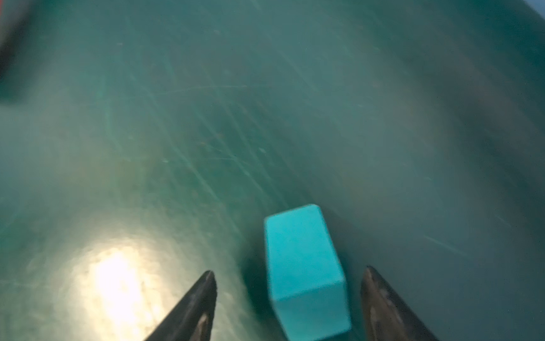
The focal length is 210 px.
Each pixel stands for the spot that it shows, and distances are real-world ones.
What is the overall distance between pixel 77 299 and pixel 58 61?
141 millimetres

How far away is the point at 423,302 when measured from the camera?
10.4 cm

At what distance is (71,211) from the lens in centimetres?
13.0

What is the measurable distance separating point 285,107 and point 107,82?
0.385 feet

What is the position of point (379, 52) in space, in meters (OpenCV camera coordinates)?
(0.067, -0.069, 0.126)

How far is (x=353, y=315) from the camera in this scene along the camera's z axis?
0.349ft

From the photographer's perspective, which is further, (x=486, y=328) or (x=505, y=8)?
(x=505, y=8)

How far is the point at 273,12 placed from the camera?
13.8 cm

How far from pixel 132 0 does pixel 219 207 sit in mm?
152

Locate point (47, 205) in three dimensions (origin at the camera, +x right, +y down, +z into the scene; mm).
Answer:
(-129, 19, 132)

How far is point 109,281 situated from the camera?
12.1 centimetres

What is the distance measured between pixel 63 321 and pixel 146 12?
17.8 cm

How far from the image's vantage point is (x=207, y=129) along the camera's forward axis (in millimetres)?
129

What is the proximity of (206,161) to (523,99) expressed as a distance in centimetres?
18.7

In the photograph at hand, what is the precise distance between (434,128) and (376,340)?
0.104 metres

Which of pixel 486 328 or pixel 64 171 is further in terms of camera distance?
pixel 64 171

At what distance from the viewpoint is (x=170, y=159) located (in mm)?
129

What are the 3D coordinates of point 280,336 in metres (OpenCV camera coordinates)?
(0.004, 0.075, 0.108)

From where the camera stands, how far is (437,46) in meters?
0.123

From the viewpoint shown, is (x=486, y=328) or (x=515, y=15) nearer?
(x=486, y=328)

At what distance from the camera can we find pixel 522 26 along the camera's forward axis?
0.119 meters
